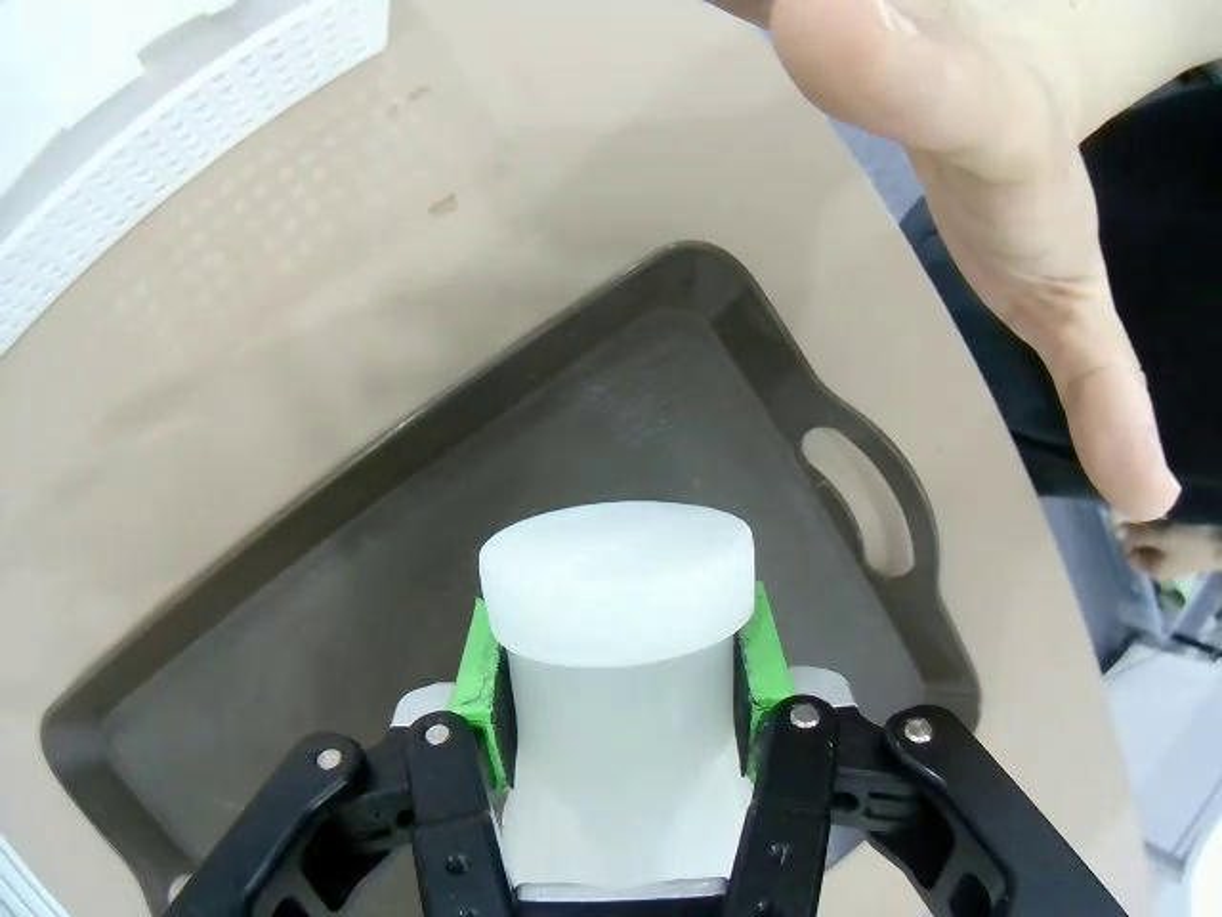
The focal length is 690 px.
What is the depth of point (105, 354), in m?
0.247
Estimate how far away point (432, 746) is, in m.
0.099
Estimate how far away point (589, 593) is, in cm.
11.1
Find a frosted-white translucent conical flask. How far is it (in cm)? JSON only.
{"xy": [621, 602], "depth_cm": 11.0}
